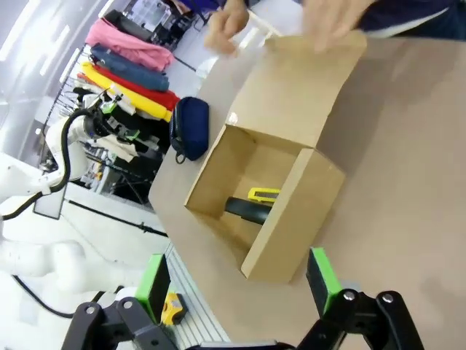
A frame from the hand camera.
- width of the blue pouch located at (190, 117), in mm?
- approximately 108mm
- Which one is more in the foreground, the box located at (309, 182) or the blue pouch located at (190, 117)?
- the box
